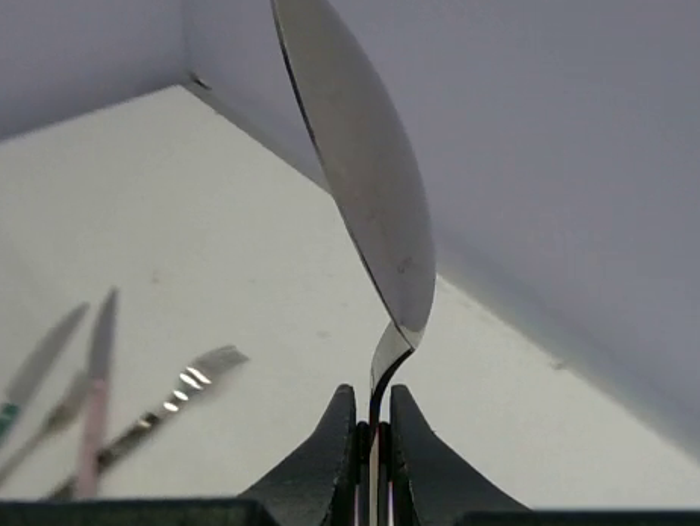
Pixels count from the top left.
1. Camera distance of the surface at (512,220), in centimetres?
61.3 centimetres.
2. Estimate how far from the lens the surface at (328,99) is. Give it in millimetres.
107 millimetres.
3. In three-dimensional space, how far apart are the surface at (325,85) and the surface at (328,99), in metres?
0.003 metres.
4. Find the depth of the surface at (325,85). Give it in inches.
4.3 inches.
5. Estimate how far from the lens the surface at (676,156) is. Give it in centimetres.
46.8 centimetres.
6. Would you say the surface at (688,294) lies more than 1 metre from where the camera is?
Nope.
